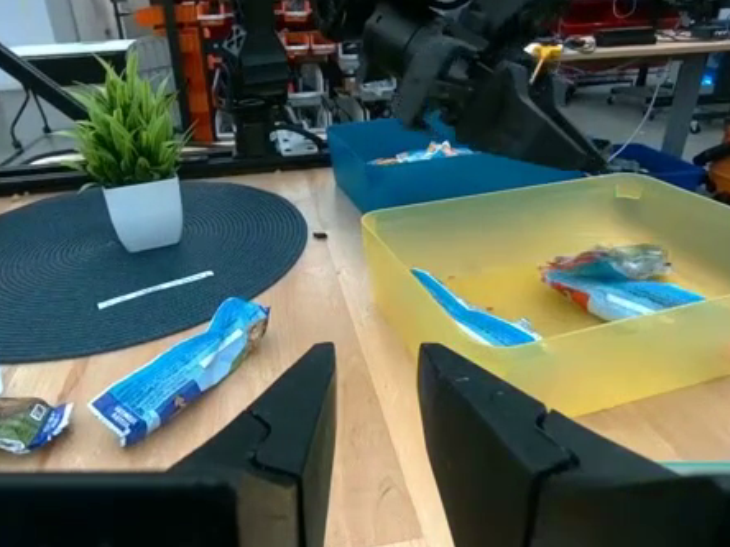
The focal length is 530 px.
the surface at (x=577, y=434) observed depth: 2.7 inches
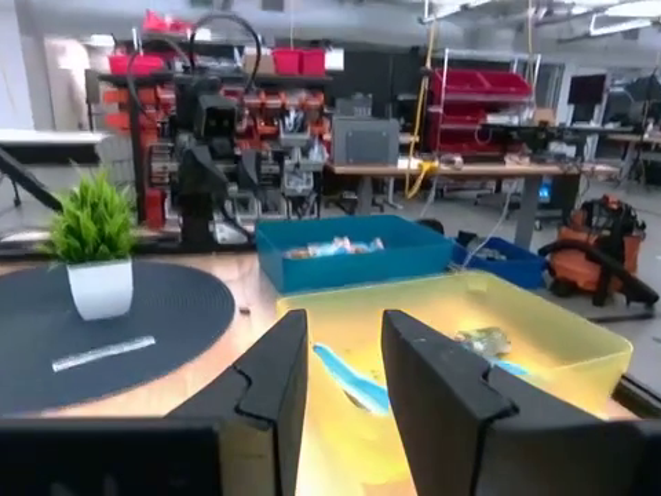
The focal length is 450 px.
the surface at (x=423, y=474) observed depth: 3.2 inches
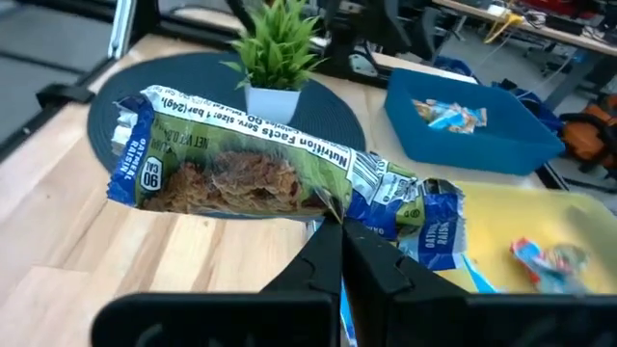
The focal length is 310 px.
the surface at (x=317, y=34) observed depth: 24.0 inches
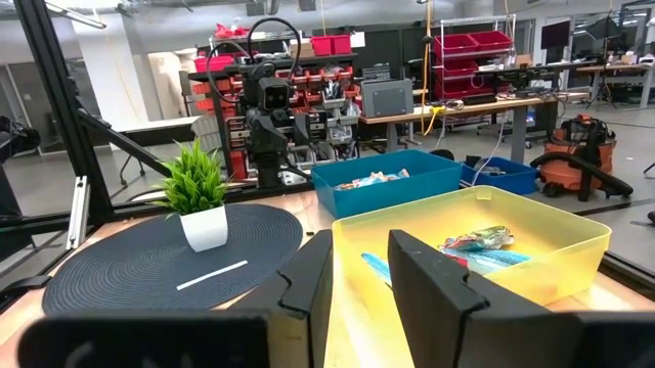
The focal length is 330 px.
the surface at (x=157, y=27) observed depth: 177.3 inches
